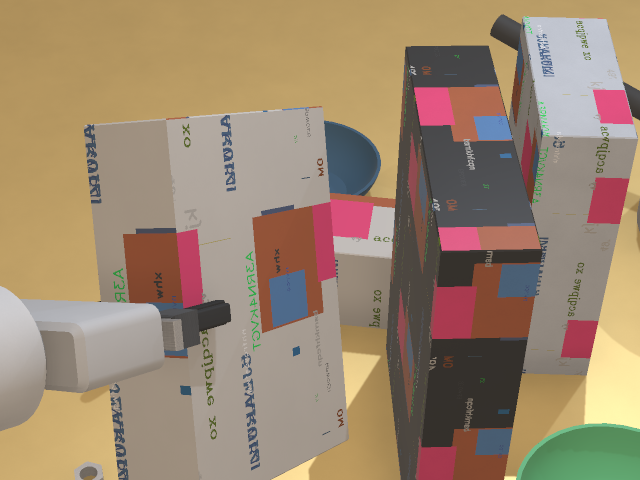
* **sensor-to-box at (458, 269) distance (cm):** 66.5
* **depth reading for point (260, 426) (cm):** 72.1
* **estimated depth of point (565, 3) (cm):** 139.1
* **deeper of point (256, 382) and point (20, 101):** point (20, 101)
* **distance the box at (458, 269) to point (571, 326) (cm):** 29.6
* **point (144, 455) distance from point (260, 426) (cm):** 7.0
